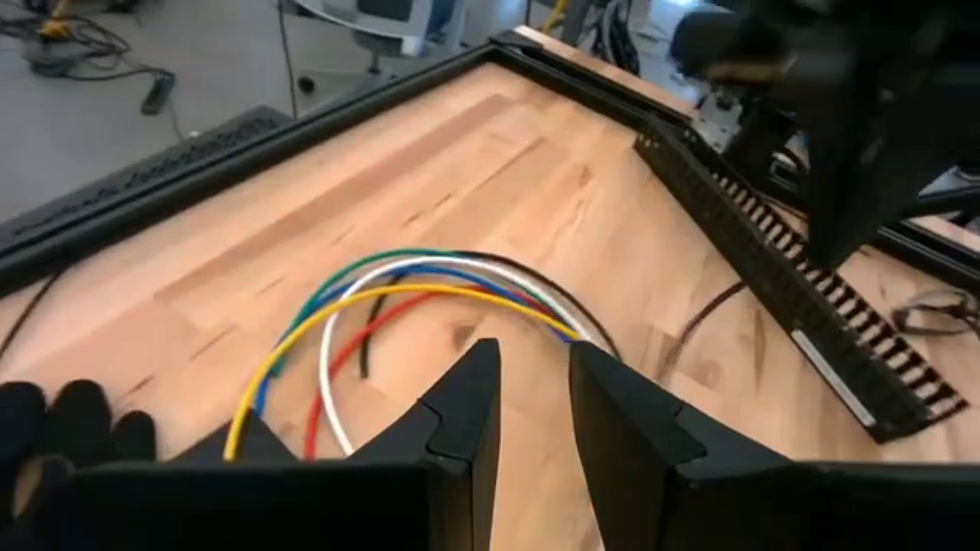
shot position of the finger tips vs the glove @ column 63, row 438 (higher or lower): Higher.
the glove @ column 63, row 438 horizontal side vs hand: Left.
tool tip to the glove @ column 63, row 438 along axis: 10 cm.
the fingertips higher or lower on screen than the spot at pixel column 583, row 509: Higher.
